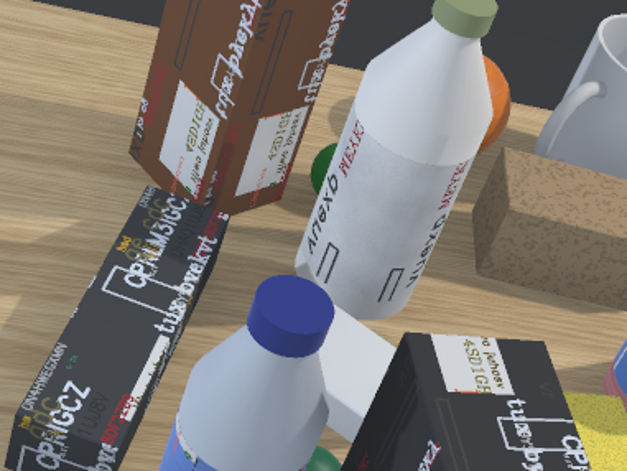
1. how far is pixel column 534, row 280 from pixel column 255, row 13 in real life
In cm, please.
24.9 cm
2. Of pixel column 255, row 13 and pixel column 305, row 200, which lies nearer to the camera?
Pixel column 255, row 13
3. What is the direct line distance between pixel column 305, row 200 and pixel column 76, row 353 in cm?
22.8 cm
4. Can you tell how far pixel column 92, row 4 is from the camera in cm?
211.0 cm
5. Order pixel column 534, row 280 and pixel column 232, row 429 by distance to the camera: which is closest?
Pixel column 232, row 429
